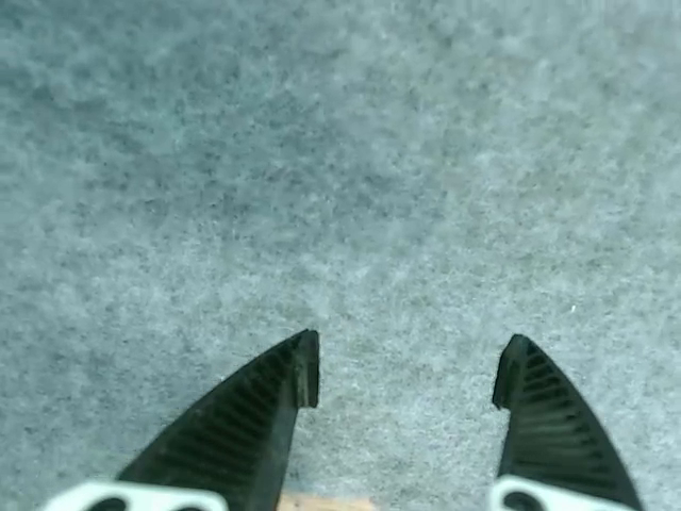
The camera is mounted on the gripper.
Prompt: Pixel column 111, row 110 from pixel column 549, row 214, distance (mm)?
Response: 135 mm

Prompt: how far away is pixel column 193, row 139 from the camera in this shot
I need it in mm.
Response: 142 mm

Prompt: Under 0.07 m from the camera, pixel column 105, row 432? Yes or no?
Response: no

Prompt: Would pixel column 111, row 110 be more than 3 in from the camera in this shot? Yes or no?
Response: yes

